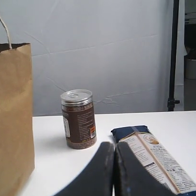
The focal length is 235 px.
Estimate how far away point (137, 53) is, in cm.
90.4
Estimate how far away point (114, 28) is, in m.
0.872
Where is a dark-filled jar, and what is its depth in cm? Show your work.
Position in the image: (79, 120)
Opposite edges: (75, 89), (82, 149)
Size in the image = √((82 - 75)² + (149 - 89)²) = 60 px
True size ≈ 14.0 cm
Depth = focal length · true size / size in the image = 235 · 14.0 / 60 = 54.8 cm
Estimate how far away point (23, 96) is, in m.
0.364
